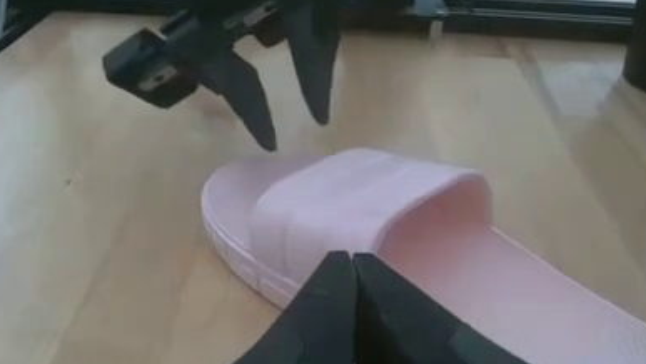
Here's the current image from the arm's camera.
Prompt: I want to know how far point column 571, row 363 is from the camera.
Options: 30.2 cm | 62.1 cm | 43.3 cm | 21.1 cm
Response: 21.1 cm

Prompt: Please compare point column 199, row 241 and point column 436, row 334 and say which is nearer to the camera.
Options: point column 436, row 334 | point column 199, row 241
Response: point column 436, row 334

Prompt: Guess how far point column 591, row 316 is from the lens.
Options: 23.0 cm | 10.5 cm
Response: 23.0 cm

Prompt: What's the z-distance of point column 543, row 189 from the camera?
Options: 15.8 cm | 34.7 cm
Response: 34.7 cm

Prompt: How far is point column 5, row 288 from where the picture was taken?
Options: 12.8 cm | 24.7 cm | 6.7 cm | 47.7 cm
Response: 24.7 cm

Prompt: how far away is point column 214, row 231 from the camera in this shot
Options: 55.2 cm | 13.2 cm | 27.0 cm | 112.6 cm
Response: 27.0 cm

